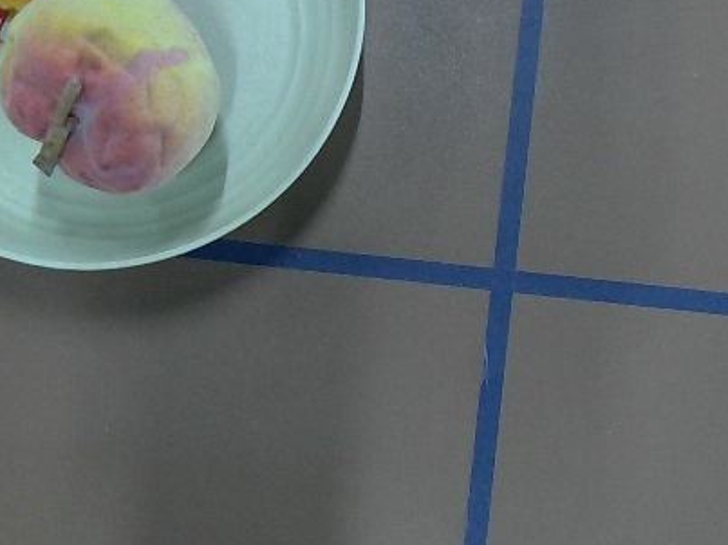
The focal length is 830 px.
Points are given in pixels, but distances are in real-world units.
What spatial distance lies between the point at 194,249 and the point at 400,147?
107 millimetres

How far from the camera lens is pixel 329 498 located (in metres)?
0.374

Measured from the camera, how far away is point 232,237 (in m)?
0.392

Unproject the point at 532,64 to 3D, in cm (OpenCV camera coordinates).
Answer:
(8.0, -9.9, 39.7)

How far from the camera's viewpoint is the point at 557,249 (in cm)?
38.5

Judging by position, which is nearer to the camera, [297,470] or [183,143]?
[183,143]

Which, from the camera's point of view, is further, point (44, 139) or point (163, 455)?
point (163, 455)

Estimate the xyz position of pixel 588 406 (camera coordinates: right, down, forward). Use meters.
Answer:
(0.103, 0.062, 0.374)

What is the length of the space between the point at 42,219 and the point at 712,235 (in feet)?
1.005

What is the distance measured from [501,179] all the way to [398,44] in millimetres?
81

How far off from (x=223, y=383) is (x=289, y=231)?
0.250ft

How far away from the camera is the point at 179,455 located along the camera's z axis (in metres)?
0.379

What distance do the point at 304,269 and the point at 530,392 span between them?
0.118 m

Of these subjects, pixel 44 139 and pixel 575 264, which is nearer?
pixel 44 139

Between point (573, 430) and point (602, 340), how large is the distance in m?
0.044

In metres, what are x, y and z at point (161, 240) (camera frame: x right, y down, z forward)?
(-0.088, -0.014, 0.373)

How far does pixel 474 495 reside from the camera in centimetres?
37.1

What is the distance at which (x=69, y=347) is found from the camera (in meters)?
0.388

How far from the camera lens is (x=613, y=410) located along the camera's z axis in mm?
374

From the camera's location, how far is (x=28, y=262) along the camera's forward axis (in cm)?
39.5

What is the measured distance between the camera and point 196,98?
342 millimetres
